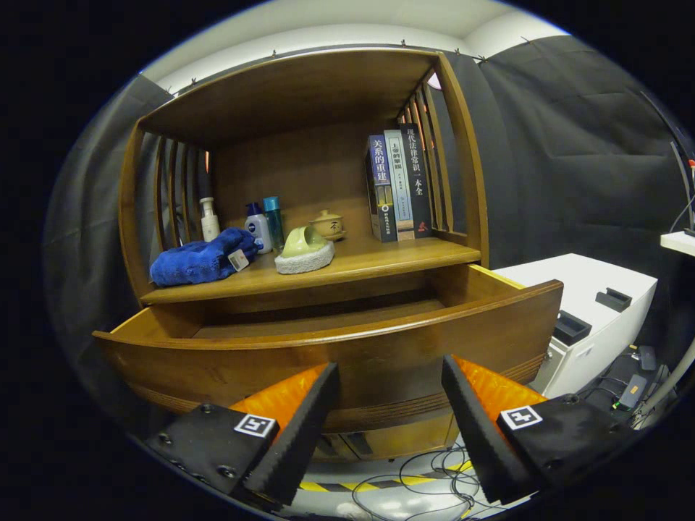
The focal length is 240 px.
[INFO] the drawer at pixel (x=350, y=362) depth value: 13 cm.
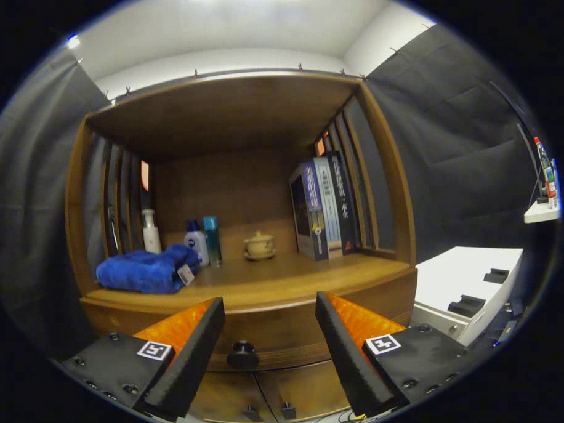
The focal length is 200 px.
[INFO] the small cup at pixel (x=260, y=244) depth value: 54 cm.
